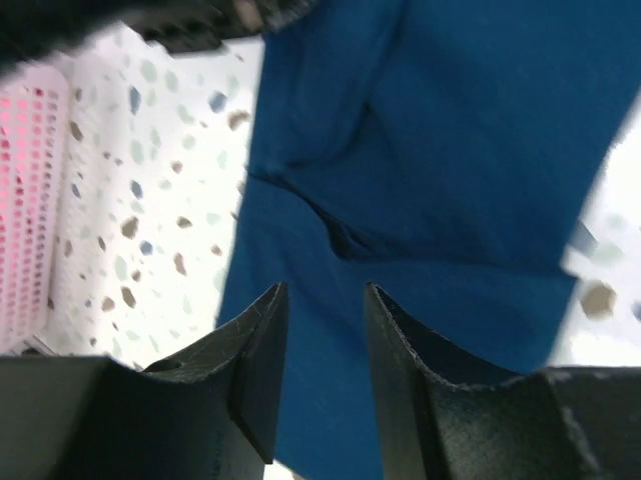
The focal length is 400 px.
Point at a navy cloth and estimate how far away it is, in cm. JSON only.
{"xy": [435, 134], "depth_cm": 21.2}
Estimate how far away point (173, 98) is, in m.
0.301
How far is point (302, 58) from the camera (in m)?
0.237
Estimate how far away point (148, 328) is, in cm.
35.9
